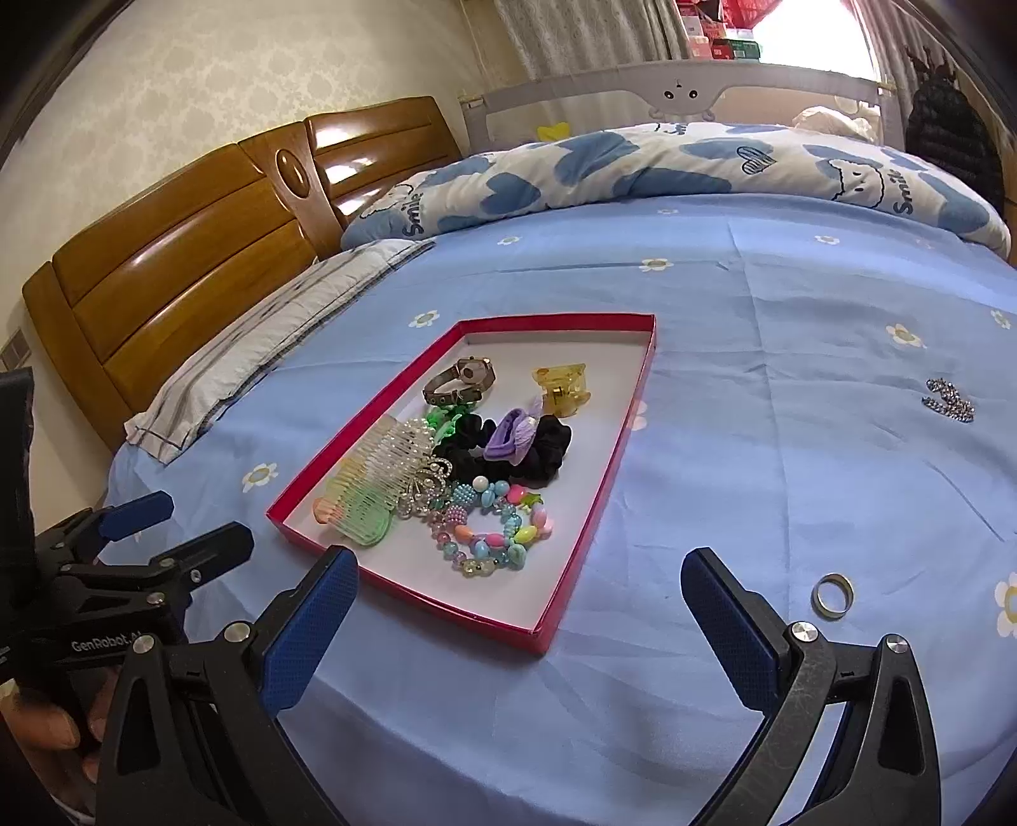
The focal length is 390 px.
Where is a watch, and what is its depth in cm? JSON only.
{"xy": [471, 371], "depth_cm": 34.1}
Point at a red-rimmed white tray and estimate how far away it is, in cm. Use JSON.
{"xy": [513, 606], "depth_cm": 17.8}
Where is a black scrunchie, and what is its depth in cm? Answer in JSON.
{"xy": [545, 454], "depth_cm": 22.7}
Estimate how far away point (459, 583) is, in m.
0.20
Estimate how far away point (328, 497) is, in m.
0.23
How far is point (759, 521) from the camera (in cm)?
17.5
